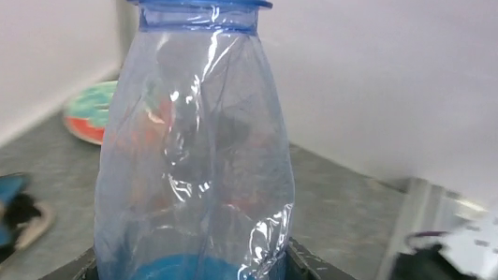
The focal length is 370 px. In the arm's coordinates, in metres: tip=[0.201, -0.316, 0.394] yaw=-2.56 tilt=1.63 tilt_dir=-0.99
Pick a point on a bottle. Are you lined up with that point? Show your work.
Bottle: pixel (194, 248)
Where the gripper would land if lowered vertically: (199, 237)
Gap right in the image: about -0.003 m
Gap up in the image: about -0.037 m
Image right, in the arm's axes = (cos(yaw), sin(yaw)) = (cos(-2.56), sin(-2.56)) = (-0.836, -0.549)
Image up, in the arm's axes = (-sin(yaw), cos(yaw)) = (0.549, -0.836)
Move = gap right * image right + gap up * image up = -0.003 * (-0.836, -0.549) + (-0.037) * (0.549, -0.836) = (-0.018, 0.033) m
New position = tip + move = (0.201, -0.316) + (-0.018, 0.033) = (0.183, -0.283) m
Length of the move = sqrt((-0.018)^2 + 0.033^2) = 0.038 m
Lined up (within 0.02 m)? 0.038 >= 0.02, so no
